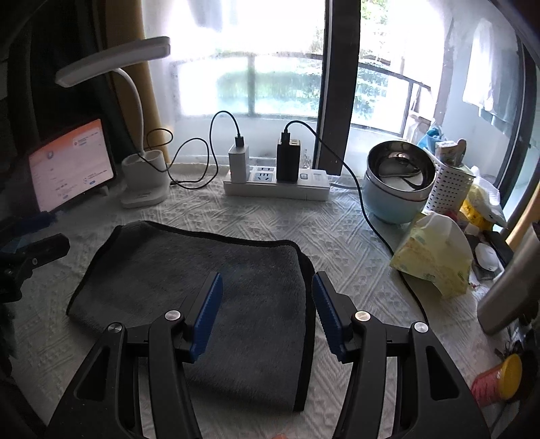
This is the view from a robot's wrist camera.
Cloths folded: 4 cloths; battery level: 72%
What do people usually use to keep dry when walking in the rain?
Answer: An umbrella
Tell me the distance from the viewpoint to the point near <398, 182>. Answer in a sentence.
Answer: The range from the camera to the point near <398, 182> is 268 mm.
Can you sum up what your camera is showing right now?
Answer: I see a table by a bright window with a dark cloth laid on it, a power strip with plugs, a lamp, stacked bowls and assorted clutter, with black gripper fingers in the foreground.
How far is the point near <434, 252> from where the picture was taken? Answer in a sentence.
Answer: The depth of the point near <434, 252> is 187 mm.
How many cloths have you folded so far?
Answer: 4 cloths
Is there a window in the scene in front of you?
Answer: Yes, there is a window.
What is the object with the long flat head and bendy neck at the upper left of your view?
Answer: A desk lamp.
